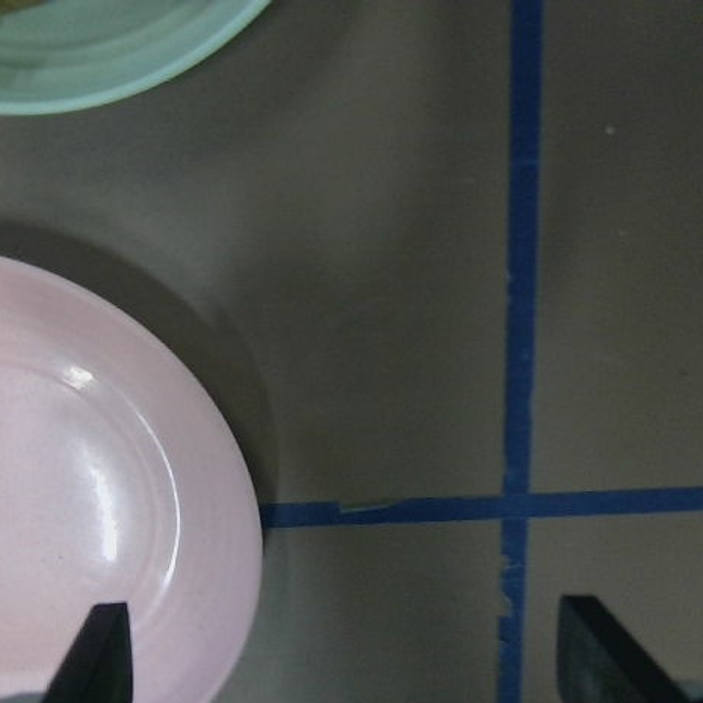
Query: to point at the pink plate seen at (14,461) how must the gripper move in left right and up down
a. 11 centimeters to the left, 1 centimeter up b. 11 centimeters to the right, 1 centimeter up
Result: a.
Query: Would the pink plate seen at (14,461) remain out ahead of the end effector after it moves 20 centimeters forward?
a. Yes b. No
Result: b.
